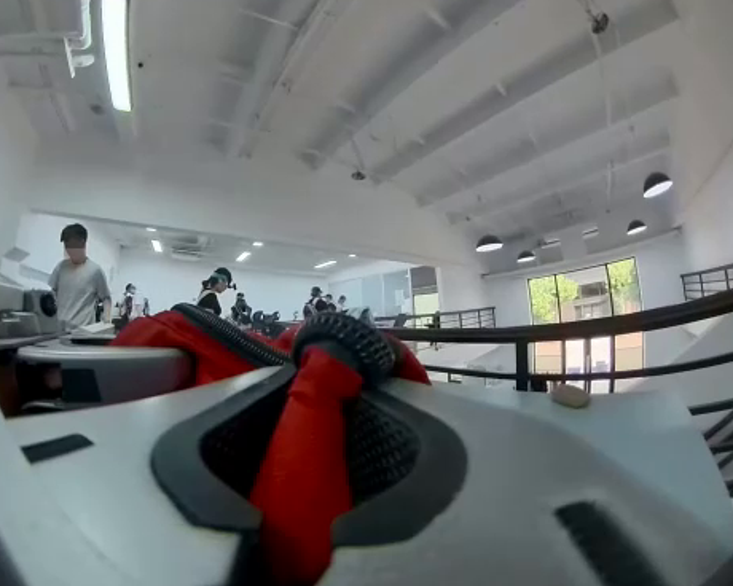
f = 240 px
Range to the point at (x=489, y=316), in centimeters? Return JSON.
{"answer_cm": 757.0}
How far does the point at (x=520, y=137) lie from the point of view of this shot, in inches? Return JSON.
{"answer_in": 130.1}
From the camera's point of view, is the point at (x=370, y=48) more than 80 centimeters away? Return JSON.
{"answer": true}
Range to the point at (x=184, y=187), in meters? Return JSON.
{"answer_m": 2.344}
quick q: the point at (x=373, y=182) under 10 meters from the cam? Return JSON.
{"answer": true}
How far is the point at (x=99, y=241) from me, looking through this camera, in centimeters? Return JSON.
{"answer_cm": 378.4}
